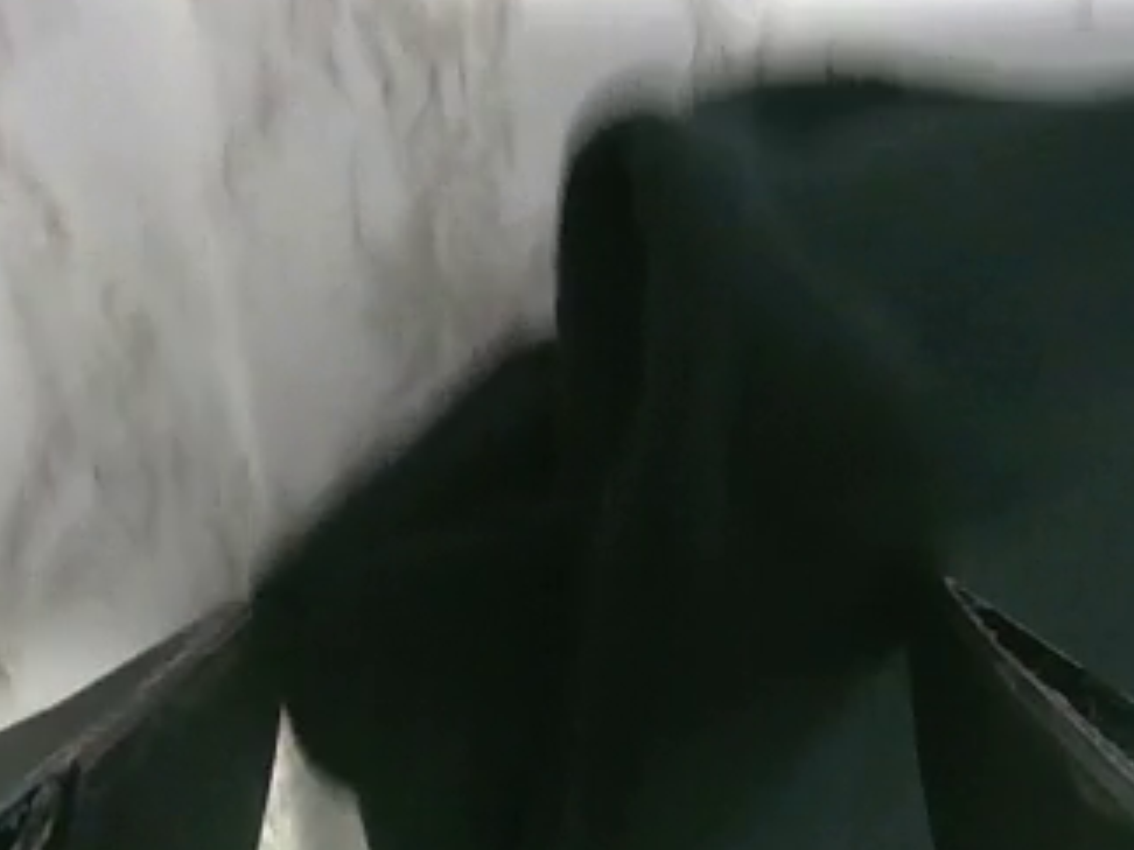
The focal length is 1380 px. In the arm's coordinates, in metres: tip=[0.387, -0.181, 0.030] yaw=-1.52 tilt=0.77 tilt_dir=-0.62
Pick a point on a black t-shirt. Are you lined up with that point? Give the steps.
Black t-shirt: at (691, 487)
Spot straight below the gripper: (549, 601)
Error right in the picture ~ 0.017 m
Error up in the picture ~ 0.012 m
Picture right, in the arm's axes = (cos(yaw), sin(yaw)) = (cos(-1.52), sin(-1.52)) = (0.051, -0.999)
Picture up, in the arm's axes = (-sin(yaw), cos(yaw)) = (0.999, 0.051)
Move = error right * picture right + error up * picture up = 0.017 * (0.051, -0.999) + 0.012 * (0.999, 0.051) = (0.013, -0.016) m
Goal = tip + move = (0.387, -0.181) + (0.013, -0.016) = (0.400, -0.197) m
Length of the move = sqrt(0.013**2 + (-0.016)**2) = 0.021 m
Lined up (within 0.02 m)? 0.021 >= 0.02, so no
